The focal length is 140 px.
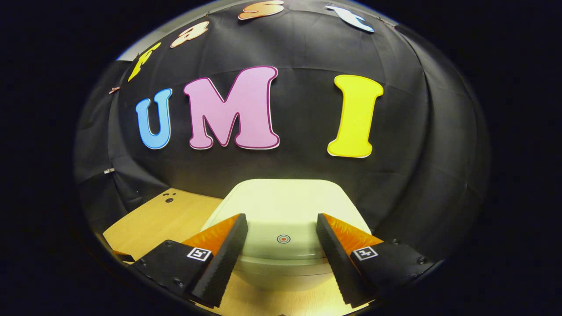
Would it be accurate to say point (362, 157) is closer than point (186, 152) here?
Yes

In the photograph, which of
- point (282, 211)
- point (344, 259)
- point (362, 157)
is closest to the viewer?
point (344, 259)

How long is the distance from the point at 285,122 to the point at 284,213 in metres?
0.31

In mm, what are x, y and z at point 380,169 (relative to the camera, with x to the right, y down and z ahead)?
(382, 27, 445)

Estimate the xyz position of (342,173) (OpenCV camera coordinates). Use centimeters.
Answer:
(22.5, 4.0, 47.6)

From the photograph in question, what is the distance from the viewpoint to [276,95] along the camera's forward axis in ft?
1.22

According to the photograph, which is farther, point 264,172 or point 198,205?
point 198,205

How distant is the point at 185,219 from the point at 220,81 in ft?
2.21

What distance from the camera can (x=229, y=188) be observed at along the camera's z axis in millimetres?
611

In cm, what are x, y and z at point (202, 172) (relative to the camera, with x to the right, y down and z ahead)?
(-35.5, 4.8, 57.0)

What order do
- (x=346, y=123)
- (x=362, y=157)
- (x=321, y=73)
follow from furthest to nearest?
(x=362, y=157)
(x=346, y=123)
(x=321, y=73)

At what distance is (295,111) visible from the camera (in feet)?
1.28

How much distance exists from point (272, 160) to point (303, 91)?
0.28 m

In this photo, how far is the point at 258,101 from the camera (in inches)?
15.06

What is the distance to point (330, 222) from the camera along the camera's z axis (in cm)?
13.0

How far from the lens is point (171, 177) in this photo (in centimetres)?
64.9

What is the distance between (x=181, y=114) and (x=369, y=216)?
1.00m

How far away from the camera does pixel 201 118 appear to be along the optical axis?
425 millimetres

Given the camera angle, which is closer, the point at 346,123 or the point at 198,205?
the point at 346,123

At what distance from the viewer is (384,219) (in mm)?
538

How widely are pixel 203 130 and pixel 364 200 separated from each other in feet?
2.42

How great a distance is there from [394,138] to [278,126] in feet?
1.36

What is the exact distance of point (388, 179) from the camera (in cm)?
45.8
